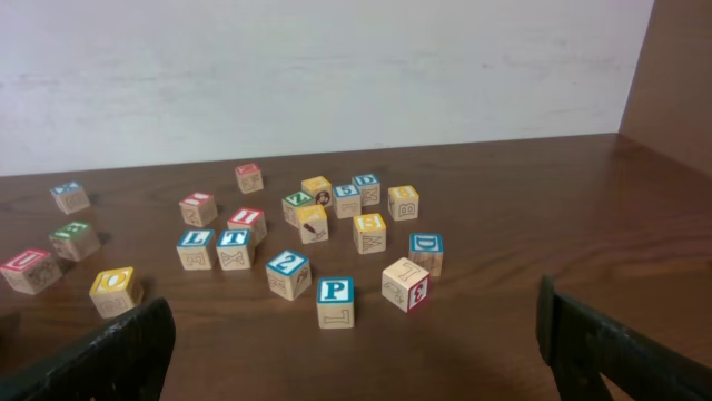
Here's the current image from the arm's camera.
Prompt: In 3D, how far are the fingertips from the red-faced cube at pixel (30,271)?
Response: 39.2 cm

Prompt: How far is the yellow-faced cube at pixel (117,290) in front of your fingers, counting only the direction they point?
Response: 17.6 cm

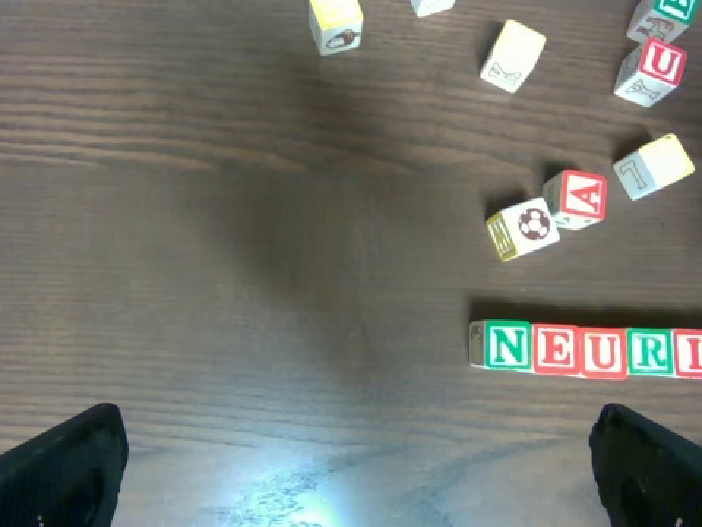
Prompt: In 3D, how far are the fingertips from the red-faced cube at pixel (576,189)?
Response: 26.7 cm

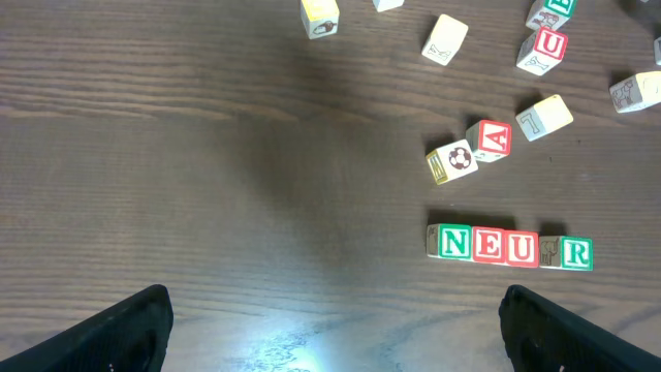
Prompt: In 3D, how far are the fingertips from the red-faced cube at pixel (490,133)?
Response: 26.8 cm

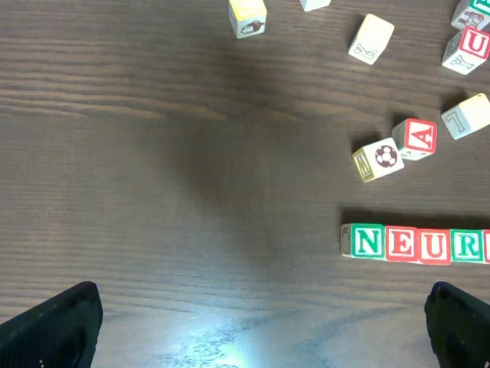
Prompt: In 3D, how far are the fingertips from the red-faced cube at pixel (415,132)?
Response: 26.7 cm

